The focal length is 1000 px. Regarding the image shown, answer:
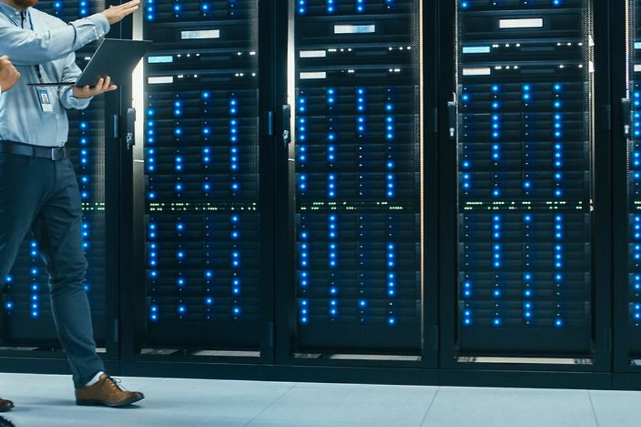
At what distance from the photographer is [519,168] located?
13.5 ft

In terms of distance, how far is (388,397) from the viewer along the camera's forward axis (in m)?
3.87

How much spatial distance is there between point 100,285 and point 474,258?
163 centimetres

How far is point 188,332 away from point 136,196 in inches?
25.1

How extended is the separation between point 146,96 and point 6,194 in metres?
1.09

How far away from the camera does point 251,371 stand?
4248mm

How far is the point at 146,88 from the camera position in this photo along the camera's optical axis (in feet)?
14.3

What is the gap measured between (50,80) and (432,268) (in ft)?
5.52

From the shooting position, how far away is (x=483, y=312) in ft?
13.7

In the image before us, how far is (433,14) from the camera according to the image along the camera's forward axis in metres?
4.11

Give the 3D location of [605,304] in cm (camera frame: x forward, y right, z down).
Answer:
(404, 113, 36)

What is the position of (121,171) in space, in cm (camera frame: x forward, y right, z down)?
(429, -86, -18)

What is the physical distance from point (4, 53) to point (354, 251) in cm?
166

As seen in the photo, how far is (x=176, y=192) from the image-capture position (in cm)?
432

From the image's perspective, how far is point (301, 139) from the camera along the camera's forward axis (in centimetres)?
424

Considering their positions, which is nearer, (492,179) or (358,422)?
(358,422)

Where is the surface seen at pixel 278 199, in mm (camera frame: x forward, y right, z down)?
(4207, -177, -57)

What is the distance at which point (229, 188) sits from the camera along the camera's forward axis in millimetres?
4302

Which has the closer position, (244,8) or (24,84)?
(24,84)

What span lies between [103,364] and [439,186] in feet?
5.27

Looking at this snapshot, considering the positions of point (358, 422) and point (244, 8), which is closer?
point (358, 422)
